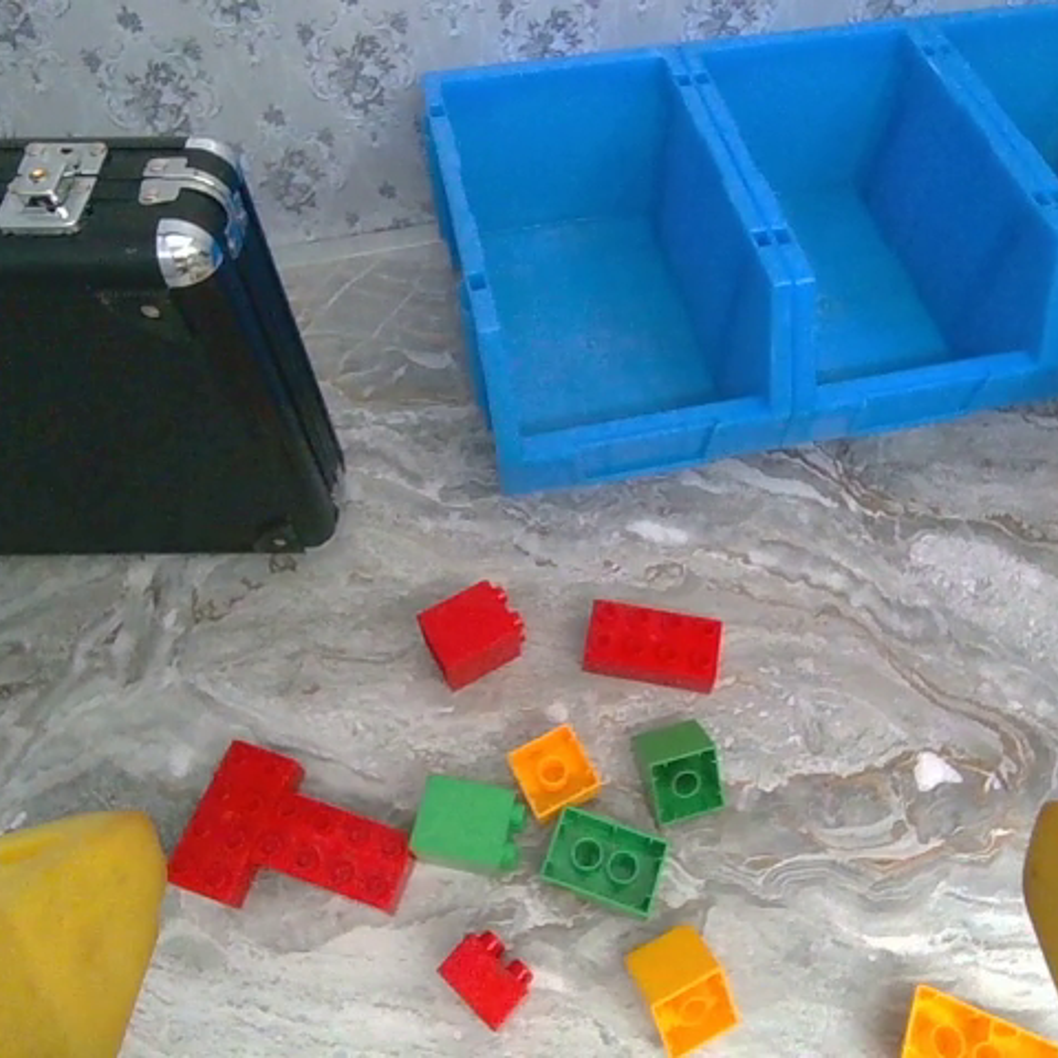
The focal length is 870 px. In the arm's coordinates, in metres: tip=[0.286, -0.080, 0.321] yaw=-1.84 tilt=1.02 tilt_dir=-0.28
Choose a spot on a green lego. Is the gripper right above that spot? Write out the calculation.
Green lego: pixel (607, 860)
Where the gripper would land: (575, 1024)
Error right in the picture ~ 0.013 m
Error up in the picture ~ 0.063 m
Picture right, in the arm's axes = (cos(yaw), sin(yaw)) = (cos(-1.84), sin(-1.84)) = (-0.266, -0.964)
Picture up, in the arm's axes = (-sin(yaw), cos(yaw)) = (0.964, -0.266)
Move = error right * picture right + error up * picture up = 0.013 * (-0.266, -0.964) + 0.063 * (0.964, -0.266) = (0.057, -0.029) m
Target = tip + move = (0.286, -0.080) + (0.057, -0.029) = (0.343, -0.109) m
Length of the move = sqrt(0.057**2 + (-0.029)**2) = 0.064 m
Lined up (within 0.02 m)? 0.064 >= 0.02, so no
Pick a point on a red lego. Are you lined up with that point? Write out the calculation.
Red lego: pixel (470, 629)
Where the gripper would land: (575, 1024)
Error right in the picture ~ -0.051 m
Error up in the picture ~ 0.160 m
Picture right, in the arm's axes = (cos(yaw), sin(yaw)) = (cos(-1.84), sin(-1.84)) = (-0.266, -0.964)
Picture up, in the arm's axes = (-sin(yaw), cos(yaw)) = (0.964, -0.266)
Move = error right * picture right + error up * picture up = -0.051 * (-0.266, -0.964) + 0.160 * (0.964, -0.266) = (0.168, 0.007) m
Target = tip + move = (0.286, -0.080) + (0.168, 0.007) = (0.454, -0.073) m
Length of the move = sqrt(0.168**2 + 0.007**2) = 0.168 m
Lined up (within 0.02 m)? 0.168 >= 0.02, so no
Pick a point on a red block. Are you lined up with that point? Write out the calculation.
Red block: pixel (646, 644)
Where the gripper would land: (575, 1024)
Error right in the picture ~ 0.032 m
Error up in the picture ~ 0.159 m
Picture right, in the arm's axes = (cos(yaw), sin(yaw)) = (cos(-1.84), sin(-1.84)) = (-0.266, -0.964)
Picture up, in the arm's axes = (-sin(yaw), cos(yaw)) = (0.964, -0.266)
Move = error right * picture right + error up * picture up = 0.032 * (-0.266, -0.964) + 0.159 * (0.964, -0.266) = (0.145, -0.073) m
Target = tip + move = (0.286, -0.080) + (0.145, -0.073) = (0.431, -0.153) m
Length of the move = sqrt(0.145**2 + (-0.073)**2) = 0.162 m
Lined up (within 0.02 m)? 0.162 >= 0.02, so no
